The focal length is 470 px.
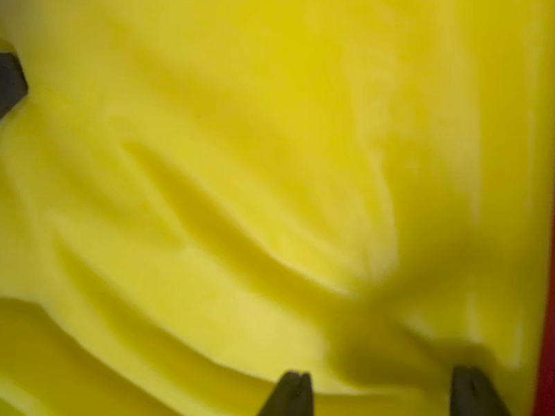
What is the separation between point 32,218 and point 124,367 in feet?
0.189

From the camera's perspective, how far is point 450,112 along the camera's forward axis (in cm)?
8.2

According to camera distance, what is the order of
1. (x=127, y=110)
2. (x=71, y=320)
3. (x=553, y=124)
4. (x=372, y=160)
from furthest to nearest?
(x=71, y=320), (x=127, y=110), (x=372, y=160), (x=553, y=124)

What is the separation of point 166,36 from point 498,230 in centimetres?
9.2

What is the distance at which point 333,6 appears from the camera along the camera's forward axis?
0.090m

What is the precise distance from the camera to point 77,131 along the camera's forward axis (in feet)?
0.534

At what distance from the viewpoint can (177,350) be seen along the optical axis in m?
0.149

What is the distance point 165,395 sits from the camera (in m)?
0.152

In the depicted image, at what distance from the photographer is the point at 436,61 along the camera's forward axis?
80 millimetres

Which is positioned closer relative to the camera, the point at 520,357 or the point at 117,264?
the point at 520,357

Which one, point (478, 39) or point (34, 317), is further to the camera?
point (34, 317)

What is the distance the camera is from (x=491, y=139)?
3.17 inches

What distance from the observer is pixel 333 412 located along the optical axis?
0.115 metres

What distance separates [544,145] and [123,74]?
11.2 centimetres

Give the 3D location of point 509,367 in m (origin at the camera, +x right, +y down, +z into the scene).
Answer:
(0.046, 0.029, 0.090)

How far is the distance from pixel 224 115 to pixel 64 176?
7.4cm

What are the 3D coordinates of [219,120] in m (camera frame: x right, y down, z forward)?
(-0.013, -0.020, 0.118)

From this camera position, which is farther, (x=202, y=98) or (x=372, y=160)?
(x=202, y=98)

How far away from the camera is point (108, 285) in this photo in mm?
159

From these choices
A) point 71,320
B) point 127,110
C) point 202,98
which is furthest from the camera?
point 71,320

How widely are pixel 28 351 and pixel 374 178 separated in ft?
0.448

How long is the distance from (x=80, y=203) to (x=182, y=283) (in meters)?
0.047

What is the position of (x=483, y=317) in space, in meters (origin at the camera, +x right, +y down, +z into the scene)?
(0.042, 0.021, 0.092)
